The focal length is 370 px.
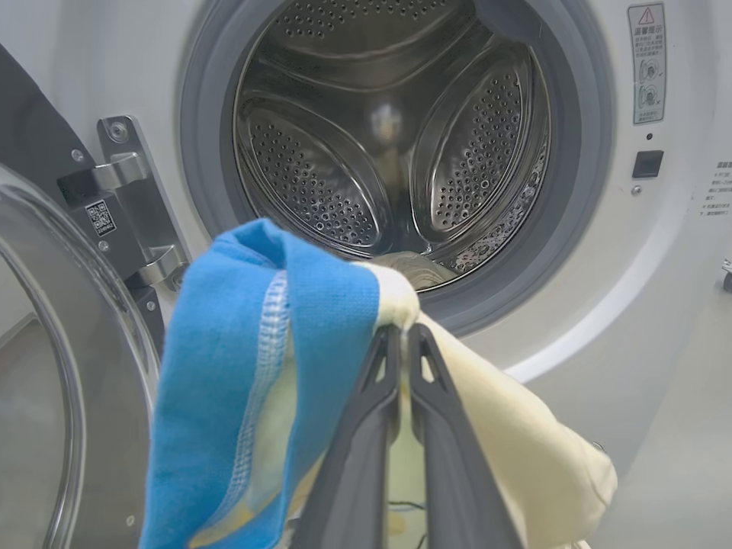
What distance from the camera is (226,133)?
0.267 metres

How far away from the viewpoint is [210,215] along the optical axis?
11.32 inches

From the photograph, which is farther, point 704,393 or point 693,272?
point 704,393

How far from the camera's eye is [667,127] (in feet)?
0.771

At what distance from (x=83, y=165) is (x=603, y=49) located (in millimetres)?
326

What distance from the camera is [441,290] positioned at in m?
0.338

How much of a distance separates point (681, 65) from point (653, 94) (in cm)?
2.1

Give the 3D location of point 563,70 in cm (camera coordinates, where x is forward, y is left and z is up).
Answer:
(24.9, -13.8, 14.2)

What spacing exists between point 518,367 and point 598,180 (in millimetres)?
188

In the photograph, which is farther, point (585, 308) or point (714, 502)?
point (714, 502)

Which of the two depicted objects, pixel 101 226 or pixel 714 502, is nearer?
pixel 101 226

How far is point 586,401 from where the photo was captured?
376 millimetres

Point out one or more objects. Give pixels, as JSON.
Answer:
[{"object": "drum", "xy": [383, 137]}]

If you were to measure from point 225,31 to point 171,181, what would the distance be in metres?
0.105

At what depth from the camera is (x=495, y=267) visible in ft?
1.066

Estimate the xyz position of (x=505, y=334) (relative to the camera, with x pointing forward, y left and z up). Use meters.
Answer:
(0.344, -0.134, -0.058)

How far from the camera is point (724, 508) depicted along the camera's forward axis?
1.632 ft

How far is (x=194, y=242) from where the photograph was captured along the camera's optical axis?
0.300 metres
